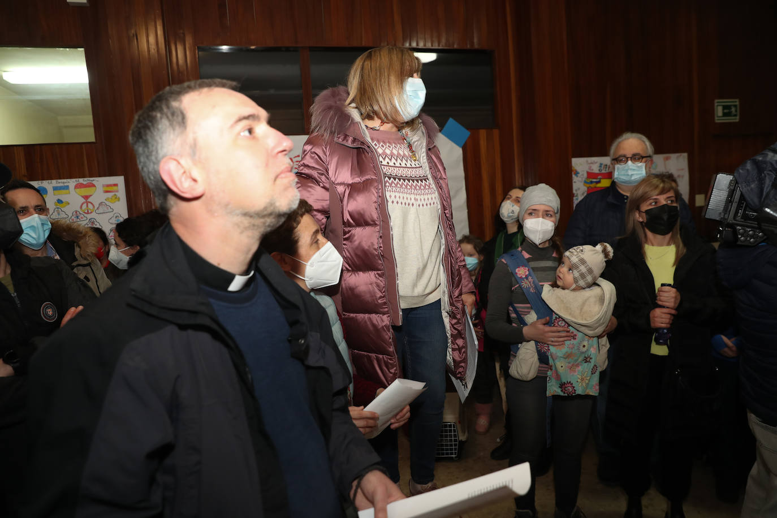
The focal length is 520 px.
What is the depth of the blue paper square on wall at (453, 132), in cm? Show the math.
Endpoints: (445, 124), (466, 140)
True span ≈ 19.6 cm
Span in pixels = √((466 − 445)² + (140 − 124)²) = 26 px
Distance = focal length × true span / span in pixels = 520 × 19.6 / 26 = 392.0 cm
